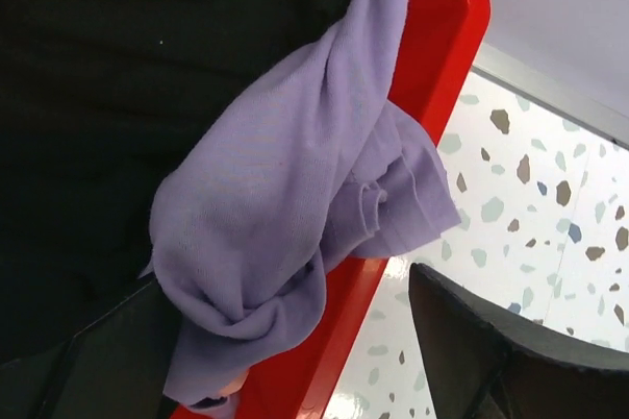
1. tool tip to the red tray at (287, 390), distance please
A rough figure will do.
Around 7 cm
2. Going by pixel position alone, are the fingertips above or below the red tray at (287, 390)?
Above
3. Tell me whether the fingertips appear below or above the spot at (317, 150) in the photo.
Below
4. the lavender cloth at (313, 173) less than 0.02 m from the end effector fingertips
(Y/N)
N
